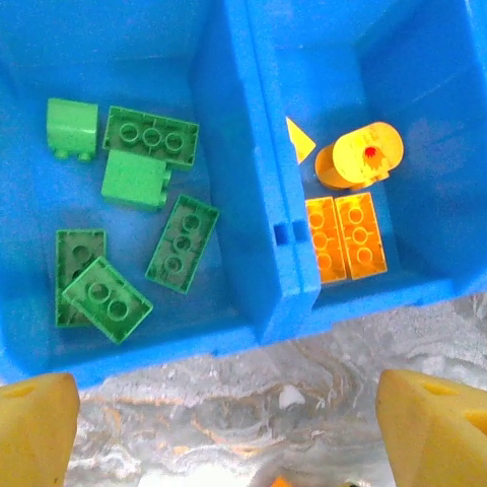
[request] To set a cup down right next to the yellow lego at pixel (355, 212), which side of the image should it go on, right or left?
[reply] right
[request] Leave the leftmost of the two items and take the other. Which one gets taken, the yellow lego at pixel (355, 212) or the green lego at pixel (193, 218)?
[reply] the yellow lego
